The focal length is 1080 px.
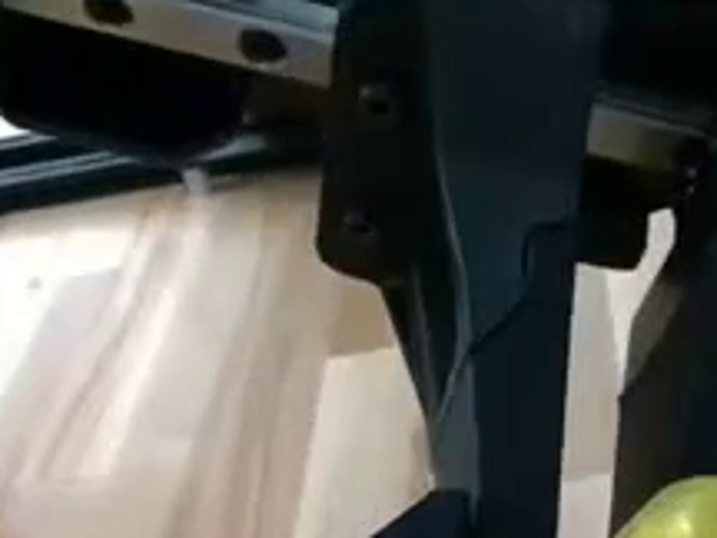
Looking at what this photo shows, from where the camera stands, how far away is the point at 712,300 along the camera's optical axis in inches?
4.78

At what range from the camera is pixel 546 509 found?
109 millimetres

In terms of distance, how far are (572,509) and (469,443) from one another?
0.945 feet

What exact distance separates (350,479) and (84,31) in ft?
0.958

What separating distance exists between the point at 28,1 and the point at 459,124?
6.4cm

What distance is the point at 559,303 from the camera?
0.390 ft

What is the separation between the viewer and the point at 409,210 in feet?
0.483

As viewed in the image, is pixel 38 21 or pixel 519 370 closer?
pixel 519 370

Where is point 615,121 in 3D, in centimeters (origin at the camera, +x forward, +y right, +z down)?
(14.9, 3.6, -2.1)

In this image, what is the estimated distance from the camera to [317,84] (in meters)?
0.157

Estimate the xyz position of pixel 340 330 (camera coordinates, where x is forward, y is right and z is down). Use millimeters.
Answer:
(527, -6, 30)

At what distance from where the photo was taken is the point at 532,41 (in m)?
0.124

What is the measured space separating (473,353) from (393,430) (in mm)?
346

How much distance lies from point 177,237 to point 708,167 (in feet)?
1.722

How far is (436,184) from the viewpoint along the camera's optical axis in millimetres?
138

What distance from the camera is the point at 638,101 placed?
0.148m

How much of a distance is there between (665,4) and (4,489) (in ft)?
1.392

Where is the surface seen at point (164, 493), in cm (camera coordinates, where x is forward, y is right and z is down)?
(46.4, -7.8, 9.4)

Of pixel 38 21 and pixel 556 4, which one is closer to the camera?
pixel 556 4

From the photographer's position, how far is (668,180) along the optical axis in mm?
157
